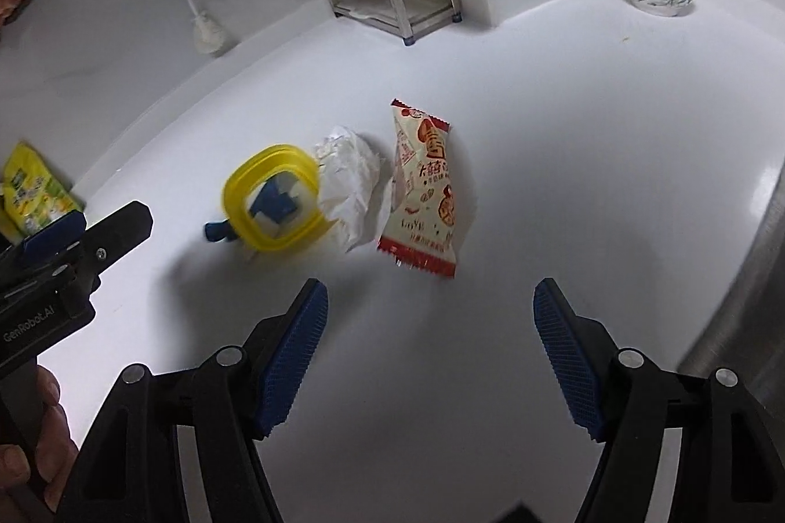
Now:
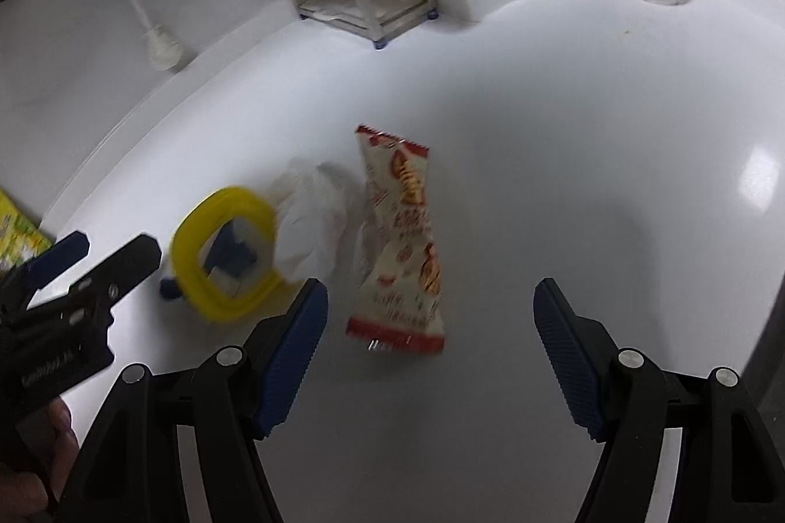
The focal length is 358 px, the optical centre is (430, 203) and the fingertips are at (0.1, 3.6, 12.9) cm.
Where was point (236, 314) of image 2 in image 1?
[276, 248]
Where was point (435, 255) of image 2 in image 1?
[451, 195]
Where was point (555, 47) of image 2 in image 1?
[562, 50]
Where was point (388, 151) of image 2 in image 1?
[417, 120]
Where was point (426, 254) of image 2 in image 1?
[444, 194]
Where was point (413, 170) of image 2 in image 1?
[437, 134]
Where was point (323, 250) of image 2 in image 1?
[359, 196]
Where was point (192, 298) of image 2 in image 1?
[239, 233]
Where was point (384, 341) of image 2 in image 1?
[406, 260]
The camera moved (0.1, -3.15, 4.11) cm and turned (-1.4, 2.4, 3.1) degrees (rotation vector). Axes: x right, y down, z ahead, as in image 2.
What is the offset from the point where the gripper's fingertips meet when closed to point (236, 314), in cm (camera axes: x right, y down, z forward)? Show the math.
Match in image 1: (276, 248)
Lens distortion: too large to triangulate
Depth by eye ≈ 17.4 cm
Right of the camera ≈ -11.0 cm
Down from the camera ≈ 6.3 cm
From the fingertips = (right, down, depth) - fingertips = (-11.0, 6.3, 17.4) - (0.1, 3.6, 12.9) = (-11.1, 2.7, 4.5) cm
Is that point where the fingertips would close? no
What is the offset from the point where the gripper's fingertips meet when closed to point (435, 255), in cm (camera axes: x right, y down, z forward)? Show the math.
Match in image 1: (451, 195)
Lens distortion: small
Without the rotation = (451, 195) rotated by (1.4, -2.4, -3.1) degrees = (435, 186)
Disparity in y = 186 - 255 = -69 px
Pixels from centre = 186 - 203 = -17 px
Depth = (focal length * move down - pixels from centre * move ahead) / disparity = (358 * (-3.15) - (-17) * 4.11) / (-69) = (-1127.7 - (-69.87)) / (-69) = -1057.83 / (-69) = 15.3 cm
Right of the camera = (x - centre x) * depth / focal length = (435 - 430) * 15.3 / 358 = 0.2 cm
Down from the camera = (y - centre y) * depth / focal length = (255 - 203) * 15.3 / 358 = 2.2 cm
From the fingertips = (right, down, depth) - fingertips = (0.2, 2.2, 15.3) - (0.1, 3.6, 12.9) = (0.1, -1.4, 2.4) cm
Is that point where the fingertips would close? no
